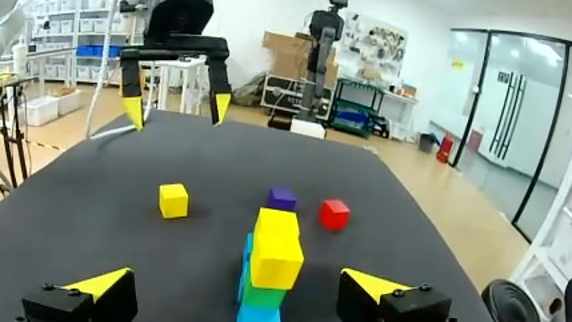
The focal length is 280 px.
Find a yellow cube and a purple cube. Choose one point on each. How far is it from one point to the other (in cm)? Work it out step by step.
Yellow cube: pixel (279, 257), depth ~ 18.0 cm
Purple cube: pixel (282, 198), depth ~ 37.4 cm
Difference across the image ~ 3.4 cm
Depth difference = 37.4 - 18.0 = 19.4 cm
Straight-line distance = sqrt(difference across the image**2 + depth difference**2) = sqrt(3.4**2 + 19.4**2) = 19.7 cm
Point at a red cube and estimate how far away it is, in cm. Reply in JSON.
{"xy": [335, 214], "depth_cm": 36.3}
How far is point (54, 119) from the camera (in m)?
2.588
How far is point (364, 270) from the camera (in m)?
0.307
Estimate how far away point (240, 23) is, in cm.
387.6
